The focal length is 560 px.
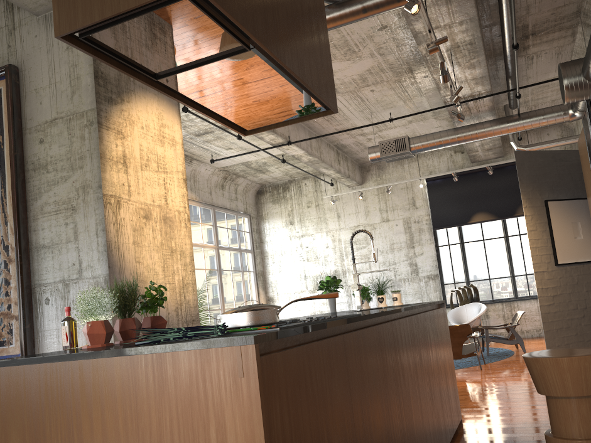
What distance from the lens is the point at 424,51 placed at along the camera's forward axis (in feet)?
25.7

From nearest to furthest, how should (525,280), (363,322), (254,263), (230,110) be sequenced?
(363,322), (230,110), (525,280), (254,263)

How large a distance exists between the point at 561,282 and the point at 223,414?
22.5 feet

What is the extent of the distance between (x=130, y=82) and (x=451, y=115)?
263 inches

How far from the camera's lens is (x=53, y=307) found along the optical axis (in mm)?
5460

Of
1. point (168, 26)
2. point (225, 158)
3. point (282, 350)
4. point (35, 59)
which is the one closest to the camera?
point (282, 350)

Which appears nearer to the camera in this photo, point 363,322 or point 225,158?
point 363,322

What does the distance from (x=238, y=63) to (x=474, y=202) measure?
1308cm

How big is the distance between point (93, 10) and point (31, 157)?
4.09m

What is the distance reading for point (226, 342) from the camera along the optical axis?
174 centimetres

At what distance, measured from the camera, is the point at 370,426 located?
2661 mm

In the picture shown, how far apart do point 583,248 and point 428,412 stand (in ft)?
15.7

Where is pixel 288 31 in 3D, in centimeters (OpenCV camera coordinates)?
(-4, -97, 287)

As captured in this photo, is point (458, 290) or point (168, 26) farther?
point (458, 290)

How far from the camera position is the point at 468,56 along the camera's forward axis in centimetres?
817

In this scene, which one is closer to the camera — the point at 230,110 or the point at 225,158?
the point at 230,110

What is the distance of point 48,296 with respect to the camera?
5493 mm

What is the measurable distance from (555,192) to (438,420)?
4.59 m

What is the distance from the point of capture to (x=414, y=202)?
50.6 ft

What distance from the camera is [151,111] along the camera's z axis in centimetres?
636

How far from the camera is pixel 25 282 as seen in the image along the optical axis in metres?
5.52

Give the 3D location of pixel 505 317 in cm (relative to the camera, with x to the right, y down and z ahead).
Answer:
(537, 245, 1420)

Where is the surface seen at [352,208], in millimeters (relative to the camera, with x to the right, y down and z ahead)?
(1644, -384, 16084)
